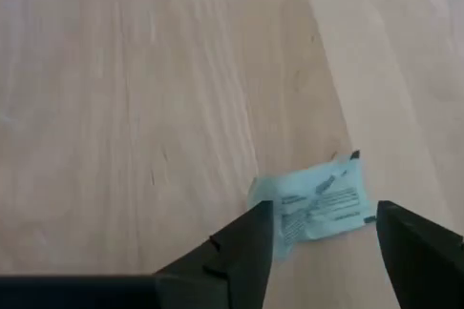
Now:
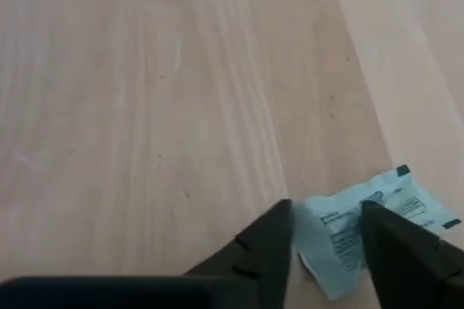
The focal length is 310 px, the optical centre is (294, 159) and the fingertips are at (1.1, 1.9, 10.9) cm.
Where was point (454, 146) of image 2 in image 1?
[404, 125]
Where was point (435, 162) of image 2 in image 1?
[387, 139]
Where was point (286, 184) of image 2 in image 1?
[255, 151]
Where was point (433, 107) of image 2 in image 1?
[387, 92]
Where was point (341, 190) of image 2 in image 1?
[304, 166]
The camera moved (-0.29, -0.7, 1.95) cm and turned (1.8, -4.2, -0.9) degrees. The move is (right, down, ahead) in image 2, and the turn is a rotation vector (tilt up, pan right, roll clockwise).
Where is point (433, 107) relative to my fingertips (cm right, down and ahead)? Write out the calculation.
In image 1: (387, 92)
Lens distortion: small, but the parallax is too slight for a reliable depth
Estimated depth ≈ 14.0 cm
Right of the camera = (x - centre x) * depth / focal length = (433 - 294) * 14.0 / 310 = 6.3 cm
Down from the camera = (y - centre y) * depth / focal length = (107 - 159) * 14.0 / 310 = -2.3 cm
Offset = (right, down, depth) - fingertips = (6.3, -2.3, 14.0) - (1.1, 1.9, 10.9) = (5.2, -4.2, 3.1) cm
If I closed now, would that point be between the fingertips? no
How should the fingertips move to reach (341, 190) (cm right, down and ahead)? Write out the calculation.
In image 1: (304, 166)
Lens distortion: small
Corrected for the turn = (304, 166) rotated by (-1.8, 4.2, 0.9) degrees = (327, 176)
Shift in x = 327 - 341 = -14 px
Pixels from centre = 327 - 294 = 33 px
Depth = (focal length * move right - pixels from centre * move ahead) / shift = (310 * (-0.29) - 33 * 1.95) / (-14) = (-89.9 - 64.35) / (-14) = -154.25 / (-14) = 11.0 cm
Right of the camera = (x - centre x) * depth / focal length = (341 - 294) * 11.0 / 310 = 1.7 cm
Down from the camera = (y - centre y) * depth / focal length = (190 - 159) * 11.0 / 310 = 1.1 cm
Offset = (right, down, depth) - fingertips = (1.7, 1.1, 11.0) - (1.1, 1.9, 10.9) = (0.6, -0.8, 0.1) cm
If I closed now, would that point be between the fingertips? yes
